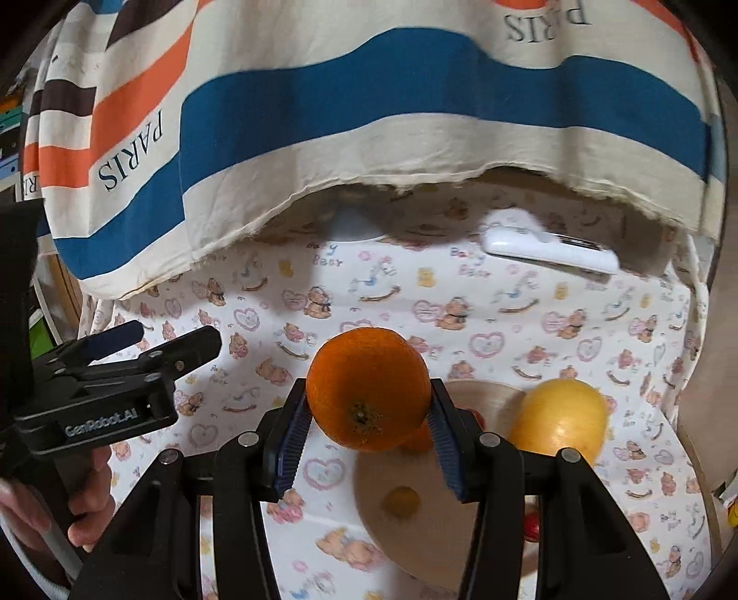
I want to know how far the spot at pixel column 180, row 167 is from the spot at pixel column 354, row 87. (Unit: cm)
The distance is about 12.9 centimeters.
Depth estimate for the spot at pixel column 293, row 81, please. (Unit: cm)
Around 15.1 centimeters.
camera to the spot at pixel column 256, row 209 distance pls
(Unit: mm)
164 millimeters.
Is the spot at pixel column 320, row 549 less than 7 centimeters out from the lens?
no
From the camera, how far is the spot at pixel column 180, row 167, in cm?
Somewhere near 13.8 centimeters.
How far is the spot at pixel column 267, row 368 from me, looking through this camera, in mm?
The depth is 315 millimeters.
